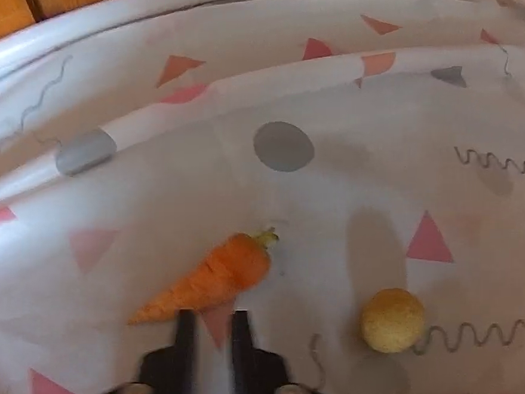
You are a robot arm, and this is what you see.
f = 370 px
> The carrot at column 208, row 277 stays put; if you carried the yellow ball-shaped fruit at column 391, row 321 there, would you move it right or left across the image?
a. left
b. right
a. left
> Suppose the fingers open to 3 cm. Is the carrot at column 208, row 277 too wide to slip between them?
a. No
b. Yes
a. No
